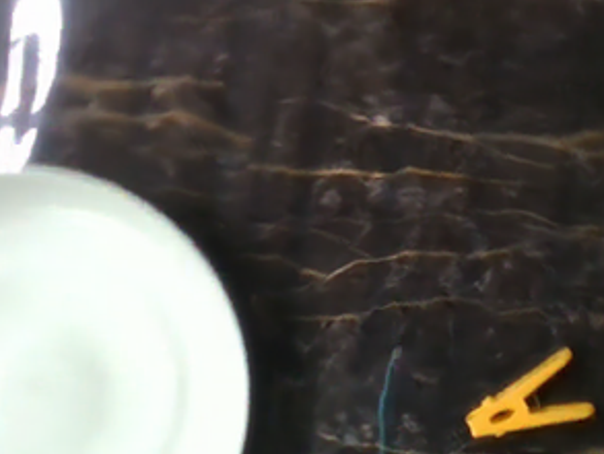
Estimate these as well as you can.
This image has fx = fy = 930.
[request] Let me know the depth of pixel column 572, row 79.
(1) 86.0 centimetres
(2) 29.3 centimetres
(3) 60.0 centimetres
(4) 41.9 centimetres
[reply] (4) 41.9 centimetres
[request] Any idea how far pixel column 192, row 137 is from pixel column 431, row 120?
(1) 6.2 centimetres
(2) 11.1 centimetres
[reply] (2) 11.1 centimetres
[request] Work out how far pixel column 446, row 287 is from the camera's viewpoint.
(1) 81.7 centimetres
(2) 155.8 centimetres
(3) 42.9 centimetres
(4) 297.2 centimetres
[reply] (3) 42.9 centimetres
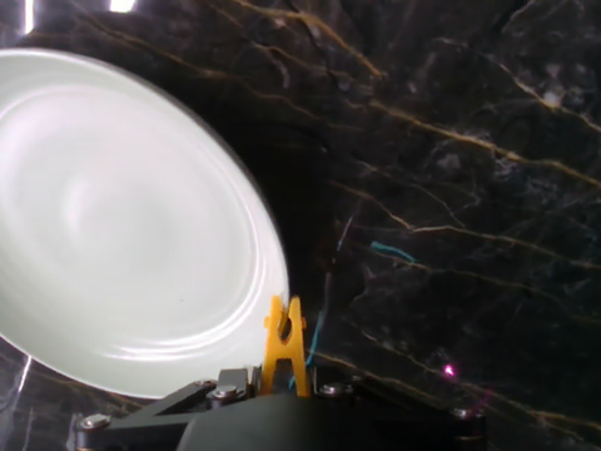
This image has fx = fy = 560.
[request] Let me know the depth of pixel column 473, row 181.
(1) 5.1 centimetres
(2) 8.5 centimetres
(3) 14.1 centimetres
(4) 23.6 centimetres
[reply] (4) 23.6 centimetres
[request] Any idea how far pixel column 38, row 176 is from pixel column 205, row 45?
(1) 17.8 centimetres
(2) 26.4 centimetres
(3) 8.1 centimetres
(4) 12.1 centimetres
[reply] (4) 12.1 centimetres
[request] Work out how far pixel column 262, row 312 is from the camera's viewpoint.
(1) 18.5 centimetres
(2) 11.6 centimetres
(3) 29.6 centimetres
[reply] (3) 29.6 centimetres
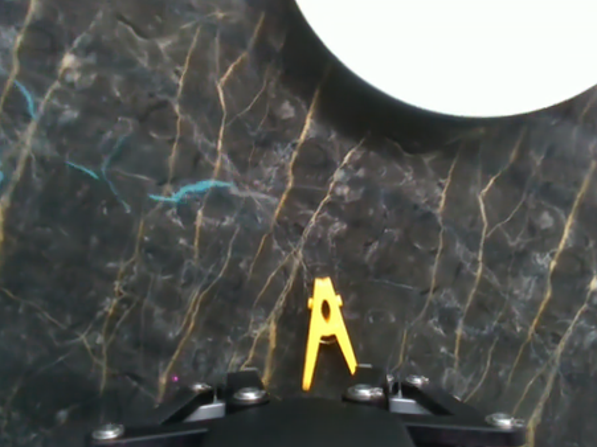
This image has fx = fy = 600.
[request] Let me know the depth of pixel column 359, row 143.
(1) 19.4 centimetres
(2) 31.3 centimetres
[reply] (2) 31.3 centimetres
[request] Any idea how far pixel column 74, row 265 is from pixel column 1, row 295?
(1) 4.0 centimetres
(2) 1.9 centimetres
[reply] (1) 4.0 centimetres
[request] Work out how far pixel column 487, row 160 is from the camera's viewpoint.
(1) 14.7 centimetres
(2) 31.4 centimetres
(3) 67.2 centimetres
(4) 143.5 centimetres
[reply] (2) 31.4 centimetres
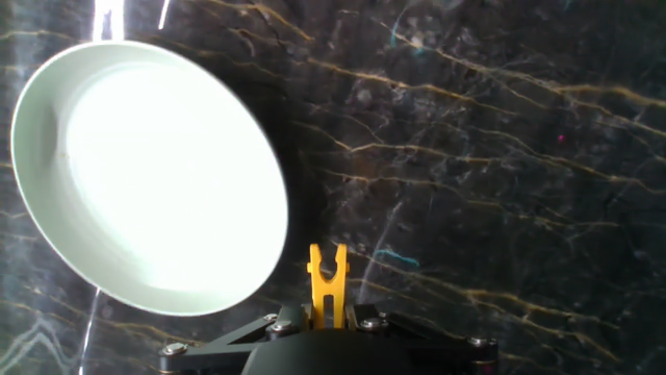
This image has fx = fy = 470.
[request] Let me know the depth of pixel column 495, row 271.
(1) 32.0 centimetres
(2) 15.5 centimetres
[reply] (1) 32.0 centimetres
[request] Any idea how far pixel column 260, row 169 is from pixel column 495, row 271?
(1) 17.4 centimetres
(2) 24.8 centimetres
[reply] (1) 17.4 centimetres
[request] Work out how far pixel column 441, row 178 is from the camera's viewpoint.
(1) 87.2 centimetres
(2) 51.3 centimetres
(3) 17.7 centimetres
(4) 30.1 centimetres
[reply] (4) 30.1 centimetres
